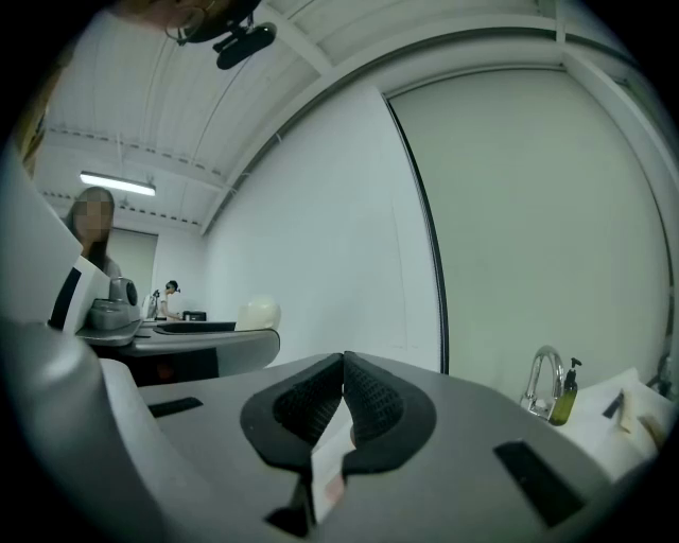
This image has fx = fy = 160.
What's the z-distance of the point at column 260, row 216 from the camera? Roughly is fine. Use a full sentence. The range from the camera to the point at column 260, row 216 is 4ft.
how far away is the point at column 260, row 216 from the point at column 205, row 274
Roughly is fine. Use a full sentence. The vector from the point at column 205, row 274 to the point at column 260, row 216 has a length of 9ft.
What distance separates the point at column 326, row 234 from the point at column 196, row 279? Roughly is fine. Use a full sentence. The Euclidean distance from the point at column 326, row 234 to the point at column 196, row 279 measures 12ft.
Need depth of the point at column 196, row 279 from the camera. Roughly is fine. Use a full sentence. The range from the camera to the point at column 196, row 279 is 9ft.
